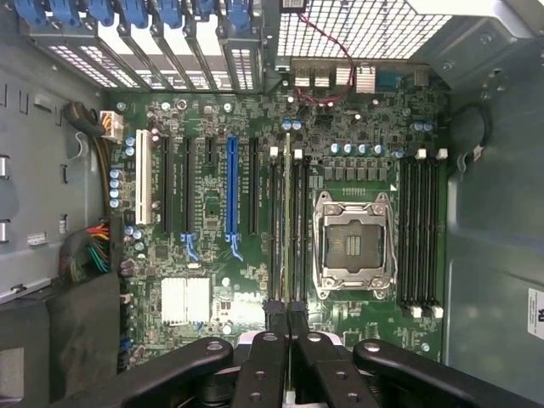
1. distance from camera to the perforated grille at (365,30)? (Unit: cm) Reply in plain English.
Looking through the camera, the perforated grille at (365,30) is about 23.5cm away.
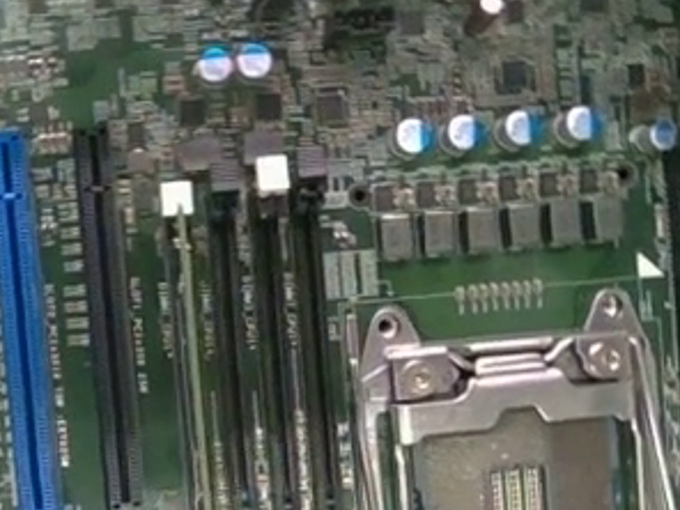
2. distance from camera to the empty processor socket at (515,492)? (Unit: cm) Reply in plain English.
Looking through the camera, the empty processor socket at (515,492) is about 22.9cm away.
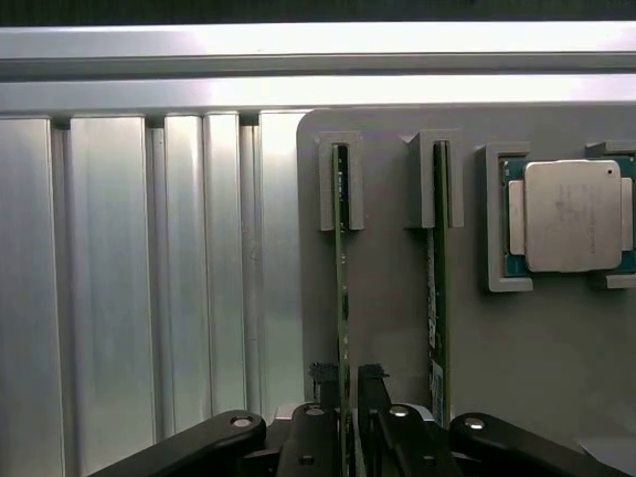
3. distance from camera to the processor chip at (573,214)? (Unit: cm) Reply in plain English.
Looking through the camera, the processor chip at (573,214) is about 16.3cm away.
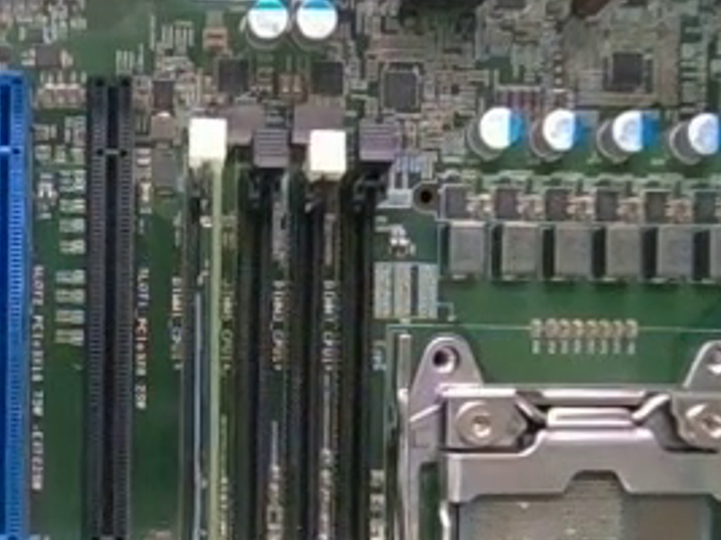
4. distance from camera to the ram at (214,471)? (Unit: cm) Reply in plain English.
Looking through the camera, the ram at (214,471) is about 20.8cm away.
